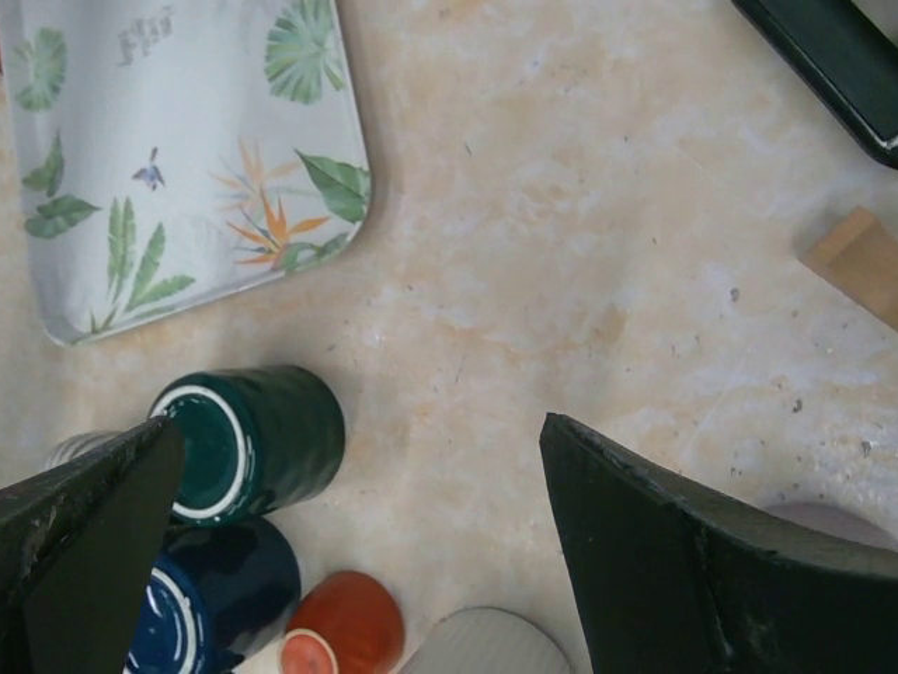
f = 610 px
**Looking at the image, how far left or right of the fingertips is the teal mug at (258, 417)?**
left by 2.2 inches

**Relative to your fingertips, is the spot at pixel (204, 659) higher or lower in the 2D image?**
lower

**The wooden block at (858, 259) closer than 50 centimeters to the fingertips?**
yes

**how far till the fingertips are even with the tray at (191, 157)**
about 11.6 inches

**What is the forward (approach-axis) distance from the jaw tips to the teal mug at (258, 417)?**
about 3.6 inches

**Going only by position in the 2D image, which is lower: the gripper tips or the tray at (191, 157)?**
the gripper tips

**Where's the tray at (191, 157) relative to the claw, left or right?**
left

